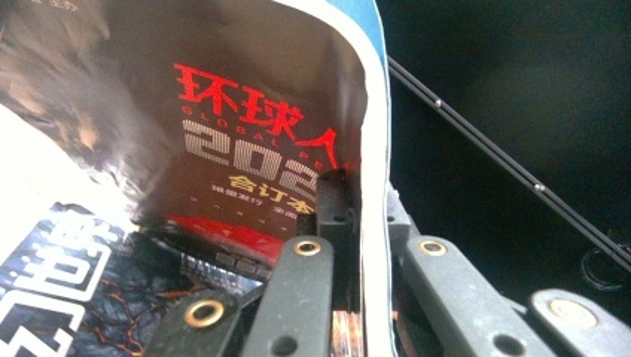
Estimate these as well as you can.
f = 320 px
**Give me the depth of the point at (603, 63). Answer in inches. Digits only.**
33.6

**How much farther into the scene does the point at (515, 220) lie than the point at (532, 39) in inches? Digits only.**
7.8

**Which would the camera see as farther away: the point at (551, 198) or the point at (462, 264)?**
point at (551, 198)

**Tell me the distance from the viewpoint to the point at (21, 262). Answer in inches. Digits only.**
8.0

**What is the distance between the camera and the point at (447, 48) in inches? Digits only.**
39.4

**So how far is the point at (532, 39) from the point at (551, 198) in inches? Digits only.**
19.4

